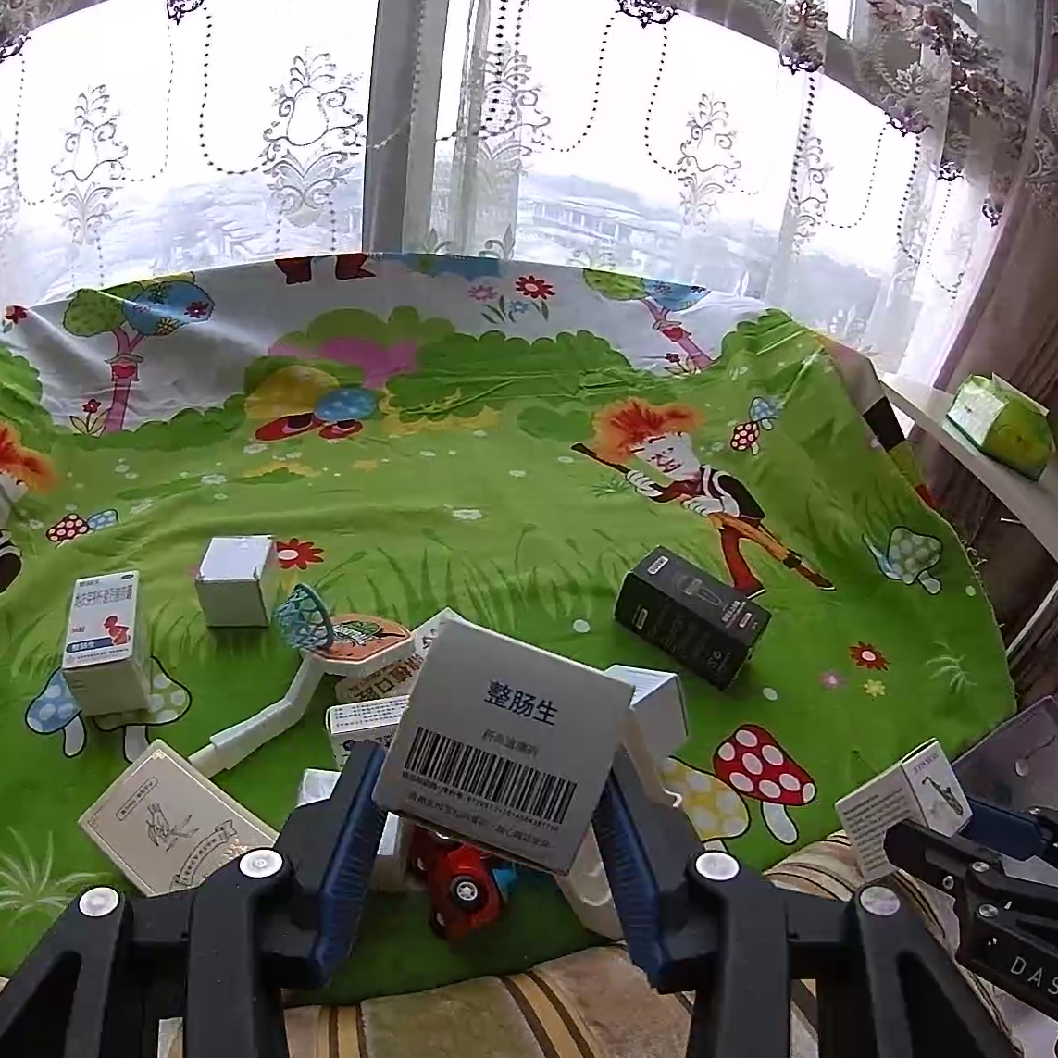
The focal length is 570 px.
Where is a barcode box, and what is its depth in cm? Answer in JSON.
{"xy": [509, 734], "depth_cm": 10.0}
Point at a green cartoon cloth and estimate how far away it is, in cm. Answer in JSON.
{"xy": [403, 521], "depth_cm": 39.4}
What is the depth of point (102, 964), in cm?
5.0
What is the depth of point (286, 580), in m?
0.343
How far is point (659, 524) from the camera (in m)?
0.423
